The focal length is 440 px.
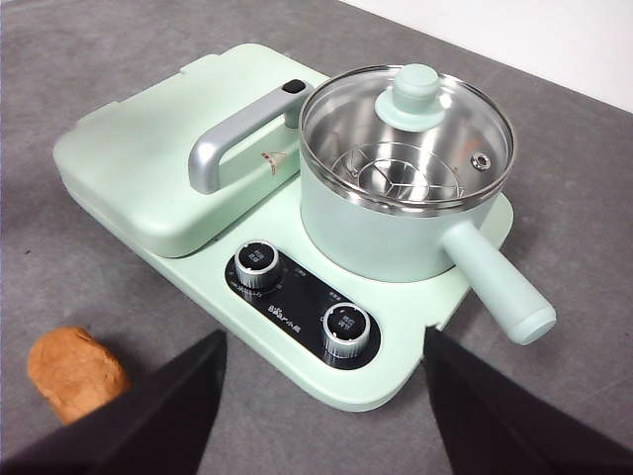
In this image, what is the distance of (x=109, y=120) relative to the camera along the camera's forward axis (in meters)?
0.408

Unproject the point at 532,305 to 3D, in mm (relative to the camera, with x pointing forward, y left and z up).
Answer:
(266, -123, -41)

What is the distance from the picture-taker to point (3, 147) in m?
0.503

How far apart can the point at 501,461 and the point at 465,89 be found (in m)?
0.325

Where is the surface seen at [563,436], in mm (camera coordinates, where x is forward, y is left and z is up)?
(71, -38, -32)

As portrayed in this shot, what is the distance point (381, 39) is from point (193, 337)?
0.556 metres

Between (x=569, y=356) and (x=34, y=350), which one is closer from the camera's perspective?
(x=34, y=350)

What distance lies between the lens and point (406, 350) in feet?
1.039

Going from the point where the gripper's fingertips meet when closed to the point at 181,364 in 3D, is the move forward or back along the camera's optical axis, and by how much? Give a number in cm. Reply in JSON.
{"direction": "back", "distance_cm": 2.4}

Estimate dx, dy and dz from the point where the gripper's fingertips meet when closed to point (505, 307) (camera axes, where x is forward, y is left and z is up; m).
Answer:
(0.151, -0.110, -0.014)

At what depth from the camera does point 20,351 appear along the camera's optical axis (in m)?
0.358

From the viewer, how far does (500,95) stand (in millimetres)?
622

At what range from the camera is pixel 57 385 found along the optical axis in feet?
0.978

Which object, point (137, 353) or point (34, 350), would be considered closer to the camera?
point (34, 350)

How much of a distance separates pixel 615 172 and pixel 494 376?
54.6 centimetres

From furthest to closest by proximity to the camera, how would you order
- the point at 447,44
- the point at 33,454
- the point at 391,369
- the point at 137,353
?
the point at 447,44
the point at 137,353
the point at 391,369
the point at 33,454

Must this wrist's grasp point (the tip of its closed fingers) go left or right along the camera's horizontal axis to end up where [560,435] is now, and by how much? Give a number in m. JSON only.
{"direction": "right", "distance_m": 0.037}

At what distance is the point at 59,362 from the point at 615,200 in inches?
21.92

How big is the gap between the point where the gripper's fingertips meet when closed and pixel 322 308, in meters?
0.210

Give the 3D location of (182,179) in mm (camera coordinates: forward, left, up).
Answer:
(362, 115, 46)

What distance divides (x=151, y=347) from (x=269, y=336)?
0.374 feet

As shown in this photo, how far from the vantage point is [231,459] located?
12.45 inches

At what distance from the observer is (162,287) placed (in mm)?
401

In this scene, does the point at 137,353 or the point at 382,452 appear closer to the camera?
the point at 382,452

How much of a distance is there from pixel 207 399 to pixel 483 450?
0.061 meters

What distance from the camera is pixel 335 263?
1.182 ft

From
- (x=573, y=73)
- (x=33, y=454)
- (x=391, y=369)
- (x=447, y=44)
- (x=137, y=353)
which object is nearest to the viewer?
(x=33, y=454)
